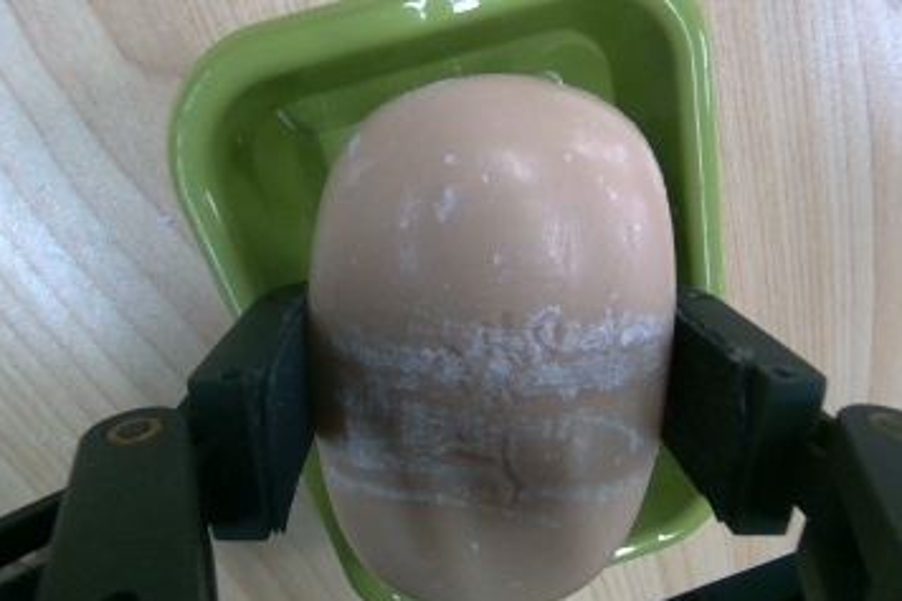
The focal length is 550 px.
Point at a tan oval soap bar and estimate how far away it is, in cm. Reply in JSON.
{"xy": [492, 272], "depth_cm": 7.1}
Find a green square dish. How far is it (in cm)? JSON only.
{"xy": [295, 77], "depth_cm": 9.1}
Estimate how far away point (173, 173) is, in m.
0.088
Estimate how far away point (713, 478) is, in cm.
7.8
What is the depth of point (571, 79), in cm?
11.4
